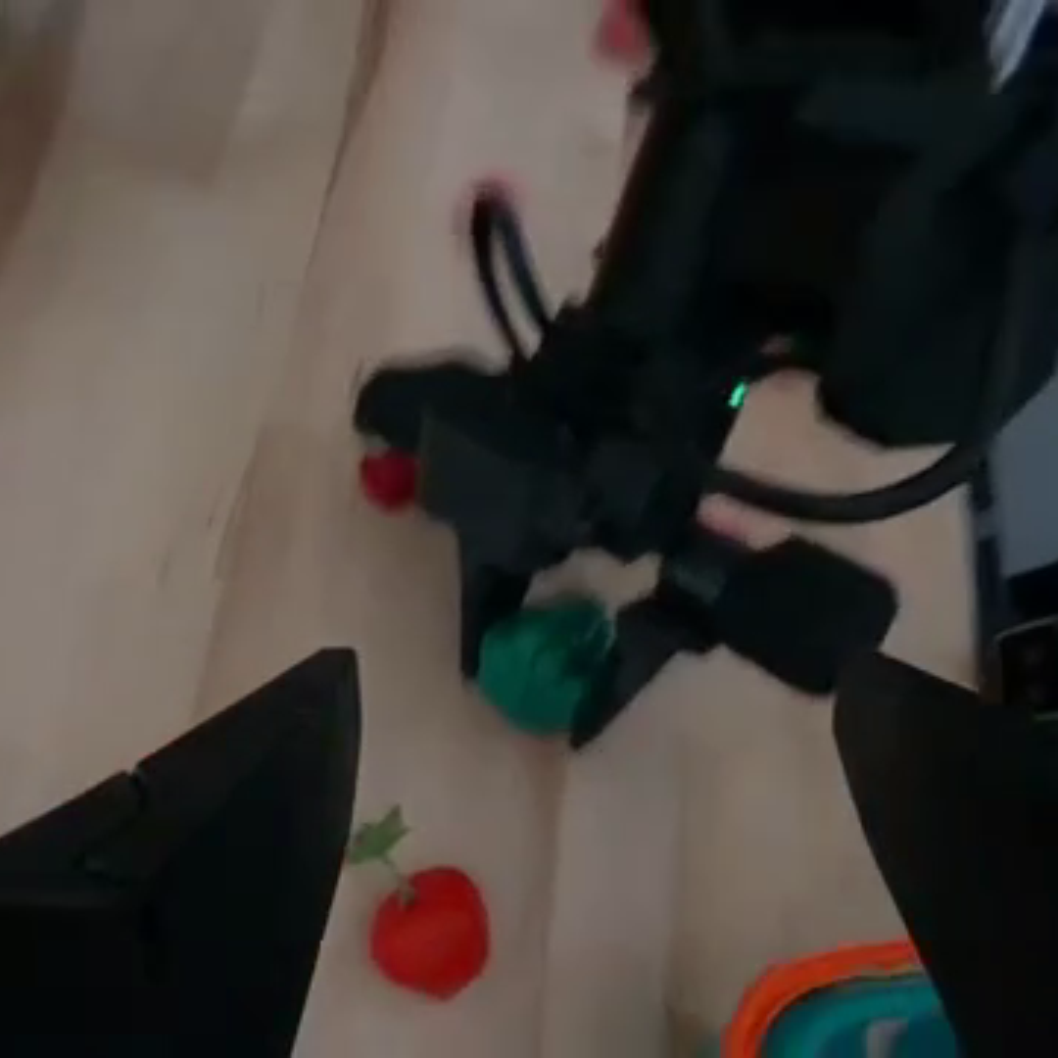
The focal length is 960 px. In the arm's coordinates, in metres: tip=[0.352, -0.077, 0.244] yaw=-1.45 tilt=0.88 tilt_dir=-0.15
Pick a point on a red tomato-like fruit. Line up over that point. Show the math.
Red tomato-like fruit: pixel (427, 927)
Going straight down, the gripper lands at: (323, 923)
Gap right in the picture ≈ 0.029 m
Gap up in the picture ≈ -0.003 m
Picture right, in the arm's axes = (cos(yaw), sin(yaw)) = (cos(-1.45), sin(-1.45)) = (0.121, -0.993)
Picture up, in the arm's axes = (-sin(yaw), cos(yaw)) = (0.993, 0.121)
Move = gap right × picture right + gap up × picture up = 0.029 × (0.121, -0.993) + (-0.003) × (0.993, 0.121) = (0.001, -0.029) m
Goal = tip + move = (0.352, -0.077) + (0.001, -0.029) = (0.353, -0.106) m
Distance to move = √(0.001² + (-0.029)²) = 0.029 m
Lined up already (within 0.02 m)? 0.029 ≥ 0.02, so no
